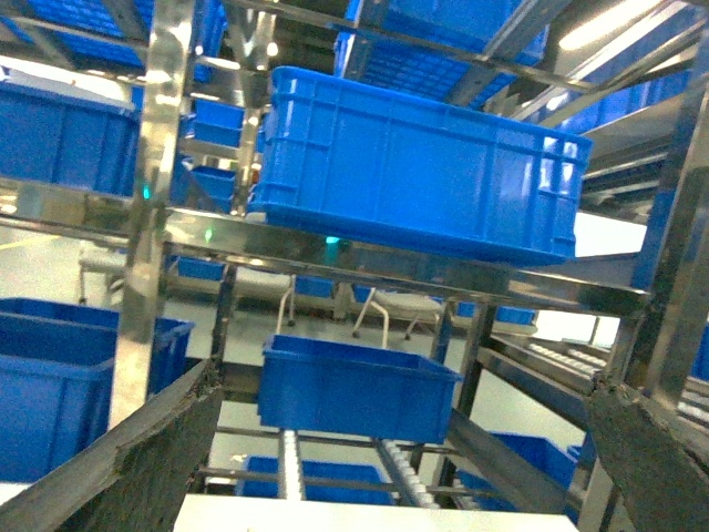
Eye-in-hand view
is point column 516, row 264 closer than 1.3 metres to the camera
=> Yes
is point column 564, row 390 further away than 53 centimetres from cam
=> Yes
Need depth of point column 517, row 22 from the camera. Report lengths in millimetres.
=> 645 millimetres
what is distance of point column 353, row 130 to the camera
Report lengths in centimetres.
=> 51.6 centimetres
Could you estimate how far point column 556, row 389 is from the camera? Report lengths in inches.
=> 36.2 inches
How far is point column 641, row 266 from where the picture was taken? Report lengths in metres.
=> 0.615 metres
